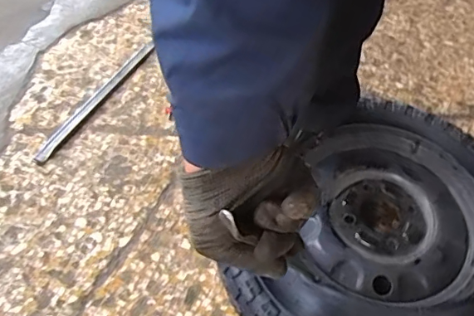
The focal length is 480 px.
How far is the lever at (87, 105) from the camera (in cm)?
96.5
